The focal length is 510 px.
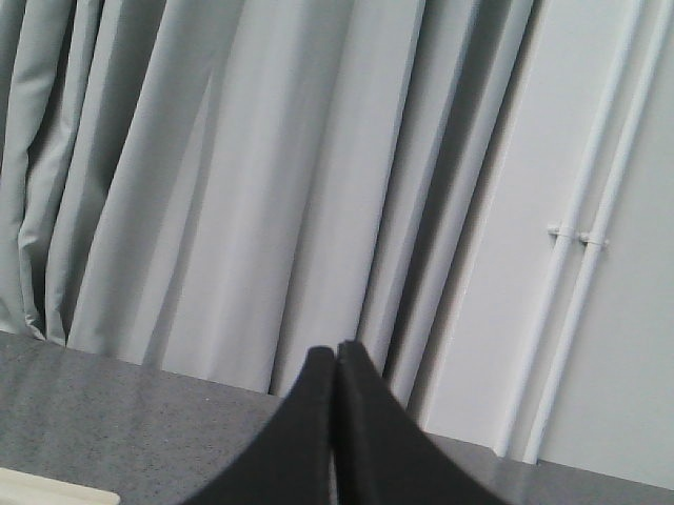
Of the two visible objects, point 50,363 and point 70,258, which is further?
point 70,258

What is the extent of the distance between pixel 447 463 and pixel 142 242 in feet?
2.40

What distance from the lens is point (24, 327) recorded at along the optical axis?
72.0 cm

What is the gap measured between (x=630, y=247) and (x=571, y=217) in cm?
10.5

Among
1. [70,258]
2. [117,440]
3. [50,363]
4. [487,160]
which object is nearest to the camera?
[117,440]

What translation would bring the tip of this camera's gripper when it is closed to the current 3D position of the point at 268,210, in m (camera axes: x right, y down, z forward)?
(-0.103, -0.075, 0.605)

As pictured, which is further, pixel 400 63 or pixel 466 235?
pixel 466 235

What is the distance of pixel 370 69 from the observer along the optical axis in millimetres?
742

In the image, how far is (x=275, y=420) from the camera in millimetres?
82

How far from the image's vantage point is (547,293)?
0.75 m

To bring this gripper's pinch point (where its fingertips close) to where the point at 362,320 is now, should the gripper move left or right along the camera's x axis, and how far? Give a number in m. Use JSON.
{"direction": "right", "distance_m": 0.032}

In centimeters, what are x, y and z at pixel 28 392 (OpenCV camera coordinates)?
(-34.2, 16.7, 57.2)

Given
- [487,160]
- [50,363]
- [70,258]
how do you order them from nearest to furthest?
[50,363]
[70,258]
[487,160]

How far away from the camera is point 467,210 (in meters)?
0.76

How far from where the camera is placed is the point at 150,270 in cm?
75.1

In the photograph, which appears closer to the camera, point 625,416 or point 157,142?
point 157,142

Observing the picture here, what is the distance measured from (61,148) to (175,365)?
0.34m

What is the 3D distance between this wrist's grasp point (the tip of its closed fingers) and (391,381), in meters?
0.68

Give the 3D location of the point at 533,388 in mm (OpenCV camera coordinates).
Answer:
(284, 217, 764)

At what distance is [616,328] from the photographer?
76.9 centimetres

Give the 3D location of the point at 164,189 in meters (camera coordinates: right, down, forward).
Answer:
(-0.252, -0.074, 0.742)

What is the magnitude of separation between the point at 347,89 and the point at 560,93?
0.30 m

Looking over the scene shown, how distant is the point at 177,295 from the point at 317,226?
0.759ft

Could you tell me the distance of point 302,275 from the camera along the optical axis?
0.77 meters

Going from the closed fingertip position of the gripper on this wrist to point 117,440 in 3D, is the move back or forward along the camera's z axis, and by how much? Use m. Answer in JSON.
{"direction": "forward", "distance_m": 0.409}

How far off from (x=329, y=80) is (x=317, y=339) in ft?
1.24

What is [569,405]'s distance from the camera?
0.77m
